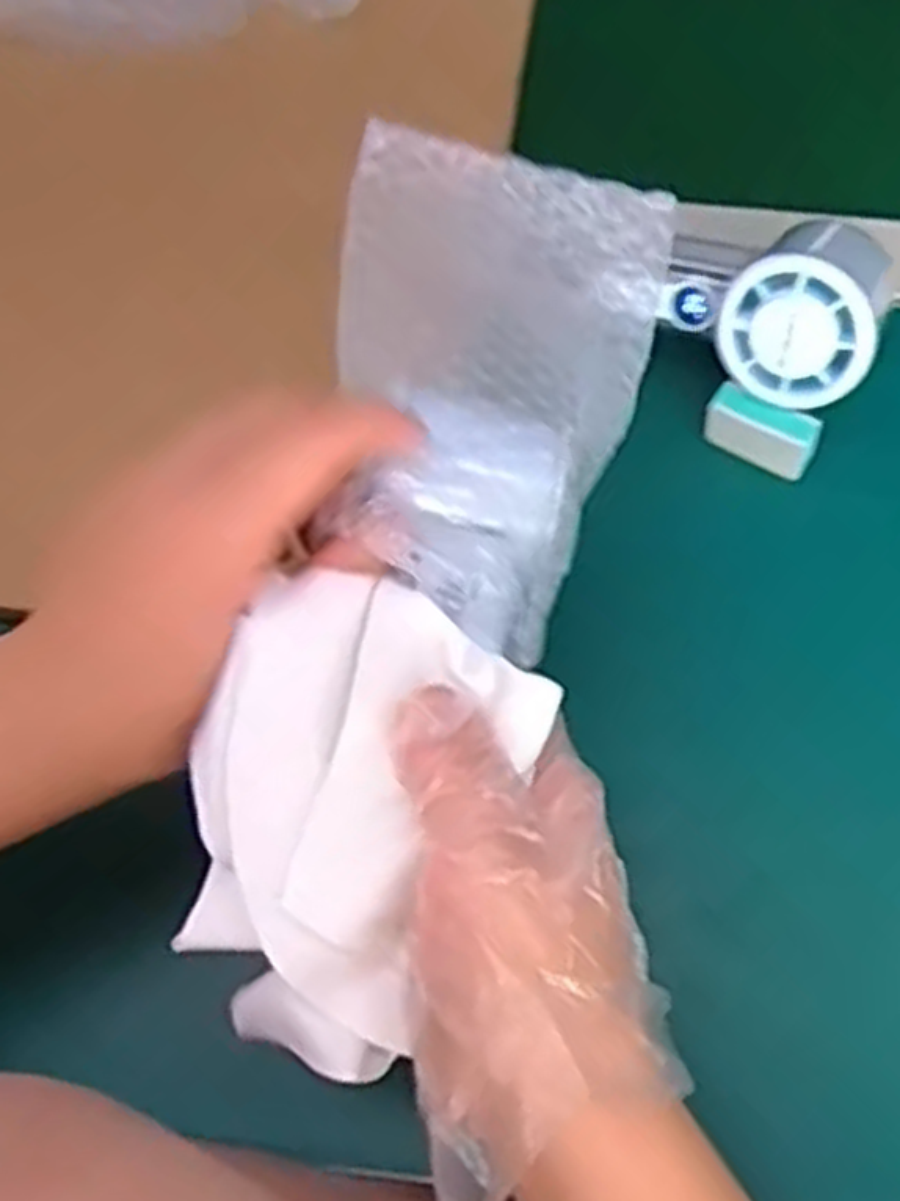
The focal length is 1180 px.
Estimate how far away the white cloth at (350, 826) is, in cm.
31.8
